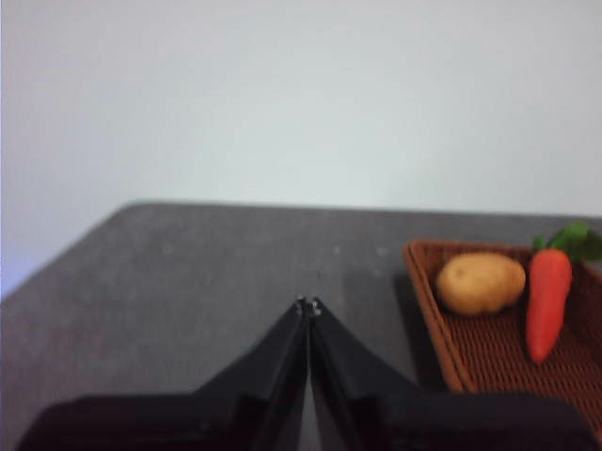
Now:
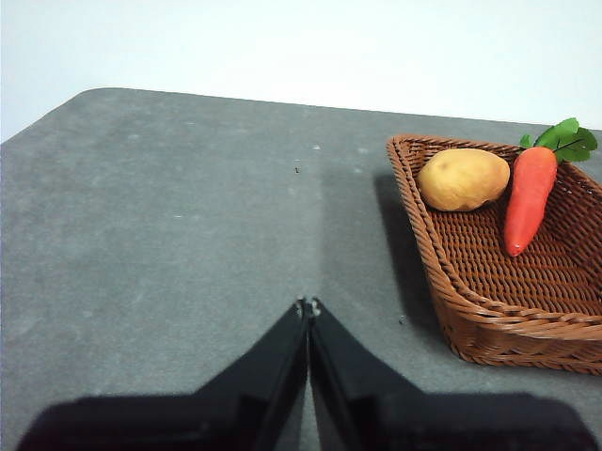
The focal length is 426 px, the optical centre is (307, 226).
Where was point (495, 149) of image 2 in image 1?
[509, 252]
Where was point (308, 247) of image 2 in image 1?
hidden
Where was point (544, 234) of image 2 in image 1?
[569, 339]
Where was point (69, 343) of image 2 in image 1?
out of view
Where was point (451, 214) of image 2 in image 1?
[471, 320]
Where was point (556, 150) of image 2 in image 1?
[569, 252]
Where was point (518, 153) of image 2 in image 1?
[532, 257]
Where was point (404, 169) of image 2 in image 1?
[420, 275]
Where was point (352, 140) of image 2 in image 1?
[370, 242]
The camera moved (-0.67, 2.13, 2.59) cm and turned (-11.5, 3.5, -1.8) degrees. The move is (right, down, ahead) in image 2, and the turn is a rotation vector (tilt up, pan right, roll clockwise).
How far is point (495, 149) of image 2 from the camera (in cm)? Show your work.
Same point in image 1: (509, 252)
Lens distortion: small
With the camera's turn undone = (509, 252) rotated by (11.5, -3.5, 1.8) degrees = (480, 172)
Parallax in y = 172 - 149 = 23 px
Pixels from centre = 172 - 226 = -54 px
Depth = (focal length * move down - pixels from centre * move ahead) / parallax = (426 * 2.13 - (-54) * 2.59) / 23 = (907.38 - (-139.86)) / 23 = 1047.24 / 23 = 45.5 cm
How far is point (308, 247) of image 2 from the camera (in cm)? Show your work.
Same point in image 1: hidden, so can't triangulate
Depth by eye: about 37.4 cm
